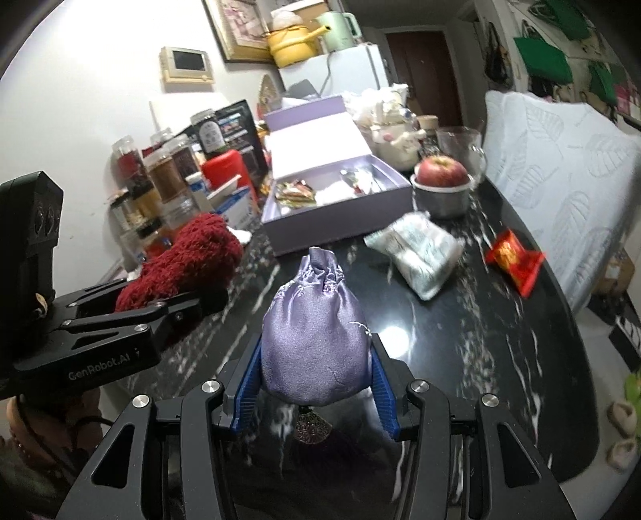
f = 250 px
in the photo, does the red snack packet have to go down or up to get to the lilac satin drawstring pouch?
Down.
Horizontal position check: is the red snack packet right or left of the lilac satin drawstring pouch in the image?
Right.
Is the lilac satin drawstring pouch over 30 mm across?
Yes.
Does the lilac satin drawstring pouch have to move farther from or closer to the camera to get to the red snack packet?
Farther.
